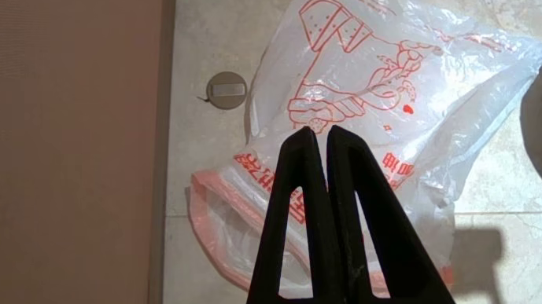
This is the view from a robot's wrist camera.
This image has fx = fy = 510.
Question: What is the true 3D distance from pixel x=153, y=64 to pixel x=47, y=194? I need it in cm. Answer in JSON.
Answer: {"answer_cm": 30.9}

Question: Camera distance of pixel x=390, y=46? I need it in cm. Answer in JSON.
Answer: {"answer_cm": 69.0}

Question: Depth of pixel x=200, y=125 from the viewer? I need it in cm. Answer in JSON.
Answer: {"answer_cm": 71.7}

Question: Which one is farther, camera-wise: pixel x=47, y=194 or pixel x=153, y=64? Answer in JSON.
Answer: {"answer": "pixel x=153, y=64"}

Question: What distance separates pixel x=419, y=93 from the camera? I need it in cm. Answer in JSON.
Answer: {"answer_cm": 71.4}

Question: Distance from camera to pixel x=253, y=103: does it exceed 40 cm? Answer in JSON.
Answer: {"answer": true}

